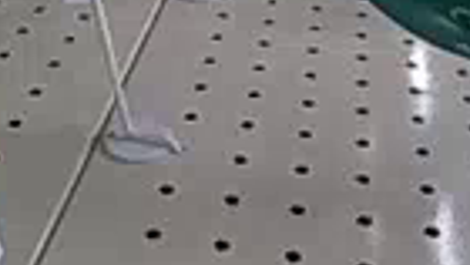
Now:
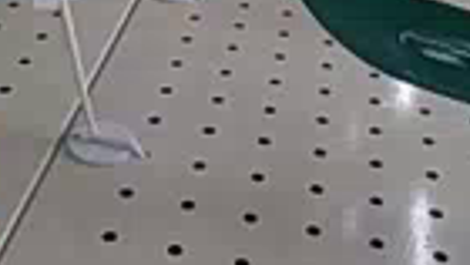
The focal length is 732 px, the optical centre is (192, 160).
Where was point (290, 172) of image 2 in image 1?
[334, 164]
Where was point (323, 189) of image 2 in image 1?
[370, 179]
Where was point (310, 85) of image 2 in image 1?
[347, 77]
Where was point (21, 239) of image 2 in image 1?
[62, 239]
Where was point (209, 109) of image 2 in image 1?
[246, 103]
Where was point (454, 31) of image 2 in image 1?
out of view
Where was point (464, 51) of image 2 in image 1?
out of view
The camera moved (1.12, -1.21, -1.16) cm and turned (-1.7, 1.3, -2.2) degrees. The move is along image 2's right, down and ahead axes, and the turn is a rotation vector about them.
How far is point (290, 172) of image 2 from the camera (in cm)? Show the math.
In image 1: (334, 164)
Lens distortion: small
With the camera's turn undone = (334, 164) rotated by (1.7, -1.3, 2.2) degrees = (317, 147)
Shift in x = 317 - 290 = 27 px
Pixels from centre = 317 - 192 = 125 px
Depth = (focal length * move right - pixels from centre * move ahead) / shift = (732 * 1.12 - 125 * (-1.16)) / 27 = (819.84 - (-145)) / 27 = 964.84 / 27 = 35.7 cm
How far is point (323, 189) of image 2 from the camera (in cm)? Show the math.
In image 1: (370, 179)
Lens distortion: small
With the camera's turn undone = (370, 179) rotated by (1.7, -1.3, 2.2) degrees = (352, 164)
Shift in x = 352 - 323 = 29 px
Pixels from centre = 352 - 192 = 160 px
Depth = (focal length * move right - pixels from centre * move ahead) / shift = (732 * 1.12 - 160 * (-1.16)) / 29 = (819.84 - (-185.6)) / 29 = 1005.44 / 29 = 34.7 cm
